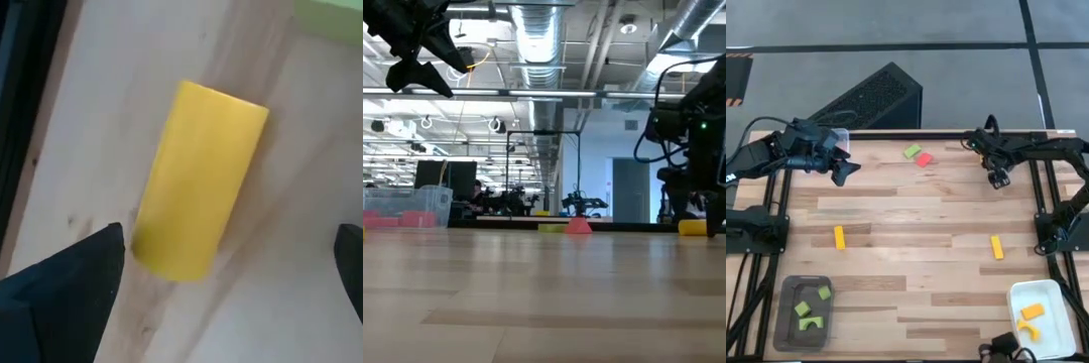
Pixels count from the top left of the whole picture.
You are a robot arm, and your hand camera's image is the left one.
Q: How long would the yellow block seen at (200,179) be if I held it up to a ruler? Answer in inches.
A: 2 in
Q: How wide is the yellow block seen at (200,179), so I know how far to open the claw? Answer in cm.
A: 3 cm
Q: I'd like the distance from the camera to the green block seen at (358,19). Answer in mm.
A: 78 mm
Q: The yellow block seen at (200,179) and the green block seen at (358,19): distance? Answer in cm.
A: 6 cm
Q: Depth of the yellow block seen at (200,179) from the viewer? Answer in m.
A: 0.10 m
